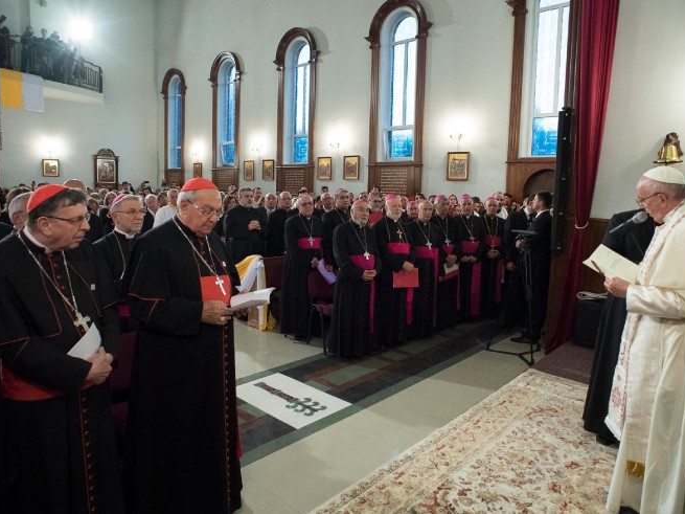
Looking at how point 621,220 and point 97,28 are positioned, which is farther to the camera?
point 97,28

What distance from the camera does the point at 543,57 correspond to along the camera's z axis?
10.1 m

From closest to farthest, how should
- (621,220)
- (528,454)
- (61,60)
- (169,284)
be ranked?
(169,284), (528,454), (621,220), (61,60)

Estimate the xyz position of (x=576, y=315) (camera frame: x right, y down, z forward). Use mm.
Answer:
(2709, 677, 5759)

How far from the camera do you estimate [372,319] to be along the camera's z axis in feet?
18.6

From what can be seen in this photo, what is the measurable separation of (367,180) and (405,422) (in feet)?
32.4

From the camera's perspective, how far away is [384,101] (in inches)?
509

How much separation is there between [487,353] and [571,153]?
97.6 inches

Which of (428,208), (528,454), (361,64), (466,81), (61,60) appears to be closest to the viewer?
(528,454)

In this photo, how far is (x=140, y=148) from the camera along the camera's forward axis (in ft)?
64.2

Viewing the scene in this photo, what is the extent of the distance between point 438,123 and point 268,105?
21.1 feet

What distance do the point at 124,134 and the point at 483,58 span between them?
1411cm

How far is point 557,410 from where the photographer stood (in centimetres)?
419

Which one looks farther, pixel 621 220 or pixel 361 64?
pixel 361 64

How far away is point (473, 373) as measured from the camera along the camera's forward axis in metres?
5.16

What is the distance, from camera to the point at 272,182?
16.1 meters

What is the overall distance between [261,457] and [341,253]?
255cm

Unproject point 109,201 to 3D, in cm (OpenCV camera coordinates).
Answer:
(-393, -93, 839)

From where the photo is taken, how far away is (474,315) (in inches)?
290

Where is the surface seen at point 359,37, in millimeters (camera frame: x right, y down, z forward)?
(447, -5847, 13251)

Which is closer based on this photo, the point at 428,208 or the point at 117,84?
the point at 428,208

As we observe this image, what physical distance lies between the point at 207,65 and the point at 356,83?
23.8 feet

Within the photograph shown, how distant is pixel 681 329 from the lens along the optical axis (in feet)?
8.38
